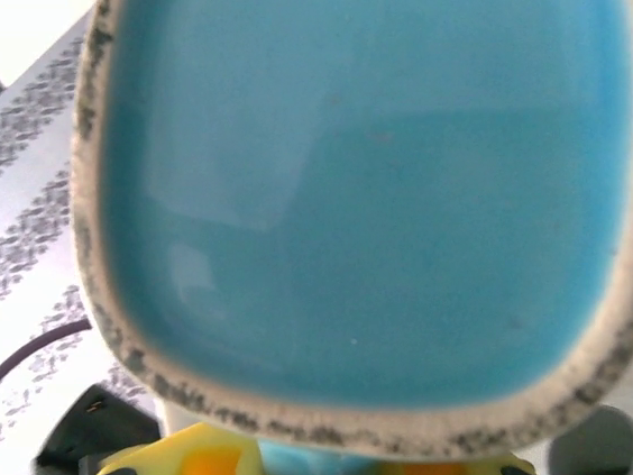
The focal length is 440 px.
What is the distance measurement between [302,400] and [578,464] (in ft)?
1.372

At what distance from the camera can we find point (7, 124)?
29.00 inches

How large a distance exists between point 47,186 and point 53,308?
205 millimetres

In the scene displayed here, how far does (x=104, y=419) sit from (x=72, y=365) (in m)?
0.526

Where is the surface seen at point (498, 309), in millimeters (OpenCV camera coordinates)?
(22, 9, 54)

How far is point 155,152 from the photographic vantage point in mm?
60

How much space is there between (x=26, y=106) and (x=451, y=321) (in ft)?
2.945

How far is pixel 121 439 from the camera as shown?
248 millimetres

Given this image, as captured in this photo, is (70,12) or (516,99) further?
(70,12)

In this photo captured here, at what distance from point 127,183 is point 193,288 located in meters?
0.017

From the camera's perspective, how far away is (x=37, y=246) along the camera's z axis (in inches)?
28.05

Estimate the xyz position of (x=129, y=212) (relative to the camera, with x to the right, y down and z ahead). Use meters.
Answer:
(-0.026, -0.003, 0.060)

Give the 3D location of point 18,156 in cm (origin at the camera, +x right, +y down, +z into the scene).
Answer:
(-50.2, -13.6, 73.1)

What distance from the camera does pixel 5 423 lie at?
653 millimetres

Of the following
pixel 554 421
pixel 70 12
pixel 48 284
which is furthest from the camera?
pixel 70 12

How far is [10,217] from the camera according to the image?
0.711 meters

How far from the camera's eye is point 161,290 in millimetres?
60

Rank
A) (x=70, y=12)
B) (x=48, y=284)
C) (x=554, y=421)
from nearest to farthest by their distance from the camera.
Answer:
(x=554, y=421) → (x=48, y=284) → (x=70, y=12)

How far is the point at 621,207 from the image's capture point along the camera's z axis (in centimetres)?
5.2

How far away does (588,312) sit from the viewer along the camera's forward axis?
0.170 ft

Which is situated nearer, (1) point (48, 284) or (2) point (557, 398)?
(2) point (557, 398)

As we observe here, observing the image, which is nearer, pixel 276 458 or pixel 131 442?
pixel 276 458

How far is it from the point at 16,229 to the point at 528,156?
32.91 inches
